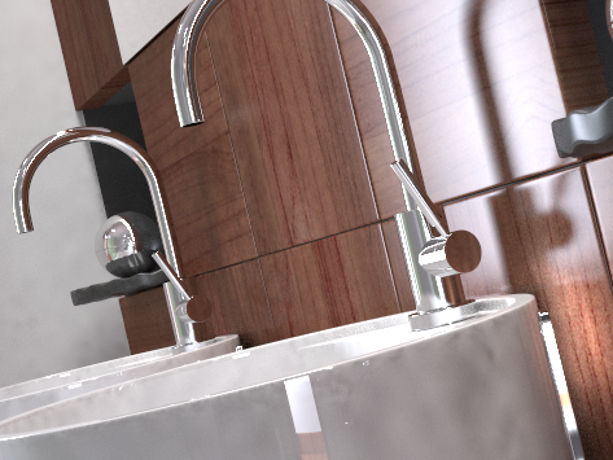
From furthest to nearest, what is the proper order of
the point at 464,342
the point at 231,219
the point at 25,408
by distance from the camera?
the point at 231,219
the point at 25,408
the point at 464,342

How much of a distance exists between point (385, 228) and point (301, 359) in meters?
0.15

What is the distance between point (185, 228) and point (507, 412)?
924 mm

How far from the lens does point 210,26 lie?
1.38 meters

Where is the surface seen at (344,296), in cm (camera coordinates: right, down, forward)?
(4, 7, 120)

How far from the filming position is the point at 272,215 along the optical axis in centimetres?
132

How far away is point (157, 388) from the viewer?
103 centimetres

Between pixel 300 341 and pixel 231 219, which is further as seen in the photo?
pixel 231 219

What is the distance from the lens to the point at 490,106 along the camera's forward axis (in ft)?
2.94

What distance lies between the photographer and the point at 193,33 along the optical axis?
2.84 ft

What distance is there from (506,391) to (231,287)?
0.79 meters

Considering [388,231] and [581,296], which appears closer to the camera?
[581,296]

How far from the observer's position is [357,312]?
1.18 meters

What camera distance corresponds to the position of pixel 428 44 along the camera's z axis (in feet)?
3.15

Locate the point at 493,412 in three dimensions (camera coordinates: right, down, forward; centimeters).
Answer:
(12, 11, 71)

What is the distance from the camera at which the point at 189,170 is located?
153 cm

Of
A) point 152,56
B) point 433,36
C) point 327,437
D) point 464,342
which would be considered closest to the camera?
point 327,437

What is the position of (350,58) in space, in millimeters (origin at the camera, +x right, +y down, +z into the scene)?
(42, -162, 1087)

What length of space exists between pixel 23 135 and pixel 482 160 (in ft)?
3.85

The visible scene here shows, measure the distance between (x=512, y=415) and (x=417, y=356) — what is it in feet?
0.29

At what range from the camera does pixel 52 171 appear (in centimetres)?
194

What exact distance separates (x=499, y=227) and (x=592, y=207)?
0.12 metres

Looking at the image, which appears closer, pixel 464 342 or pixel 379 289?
pixel 464 342
